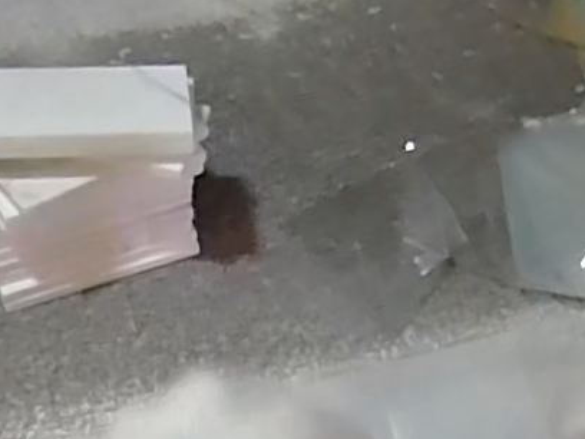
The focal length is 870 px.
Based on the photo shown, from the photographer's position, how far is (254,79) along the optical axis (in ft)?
2.832

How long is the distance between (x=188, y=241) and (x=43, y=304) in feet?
0.392

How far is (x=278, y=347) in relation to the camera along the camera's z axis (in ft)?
2.034

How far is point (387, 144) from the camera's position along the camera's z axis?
803 millimetres

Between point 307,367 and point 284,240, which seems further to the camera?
point 284,240

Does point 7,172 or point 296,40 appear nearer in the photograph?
point 7,172

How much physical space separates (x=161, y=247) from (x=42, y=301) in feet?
0.323

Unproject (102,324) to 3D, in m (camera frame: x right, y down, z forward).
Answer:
(-0.136, 0.075, 0.620)

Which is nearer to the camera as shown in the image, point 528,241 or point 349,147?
point 528,241

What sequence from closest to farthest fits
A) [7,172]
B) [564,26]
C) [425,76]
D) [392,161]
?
1. [7,172]
2. [392,161]
3. [425,76]
4. [564,26]

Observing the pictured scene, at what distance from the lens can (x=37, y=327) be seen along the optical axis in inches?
24.10

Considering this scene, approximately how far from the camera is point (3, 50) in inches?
33.99

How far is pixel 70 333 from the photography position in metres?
0.610

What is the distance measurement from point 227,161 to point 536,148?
278 millimetres

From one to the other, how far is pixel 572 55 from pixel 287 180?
0.380 m

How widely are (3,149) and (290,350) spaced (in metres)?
0.239

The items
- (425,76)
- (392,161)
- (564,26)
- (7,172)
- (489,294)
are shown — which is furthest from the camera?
(564,26)

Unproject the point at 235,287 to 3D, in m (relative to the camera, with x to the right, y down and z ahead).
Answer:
(-0.043, 0.051, 0.658)

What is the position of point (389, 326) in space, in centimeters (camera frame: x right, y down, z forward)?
(7.1, 7.8, 64.6)

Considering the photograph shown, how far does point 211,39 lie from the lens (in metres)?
0.908

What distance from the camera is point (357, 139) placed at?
80.6 cm

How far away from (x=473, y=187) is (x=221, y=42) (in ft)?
1.023

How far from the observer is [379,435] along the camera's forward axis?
1.841 ft
